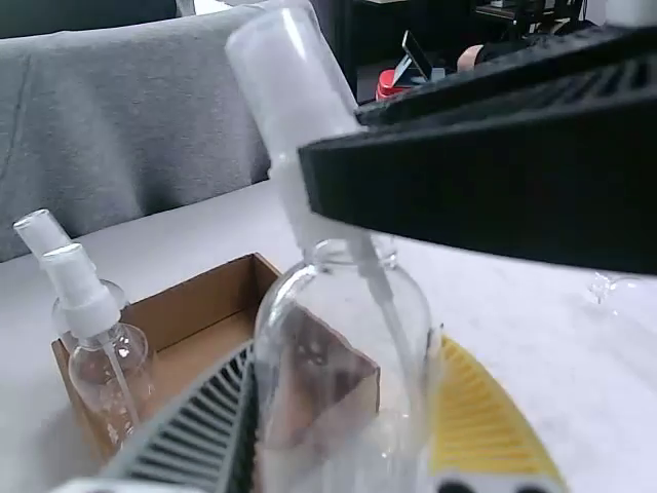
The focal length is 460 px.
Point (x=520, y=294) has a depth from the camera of 37.3 cm.
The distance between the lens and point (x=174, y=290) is 36.7 cm.
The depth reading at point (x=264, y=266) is 38.6 cm.
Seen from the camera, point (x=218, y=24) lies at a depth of 44.1 cm.
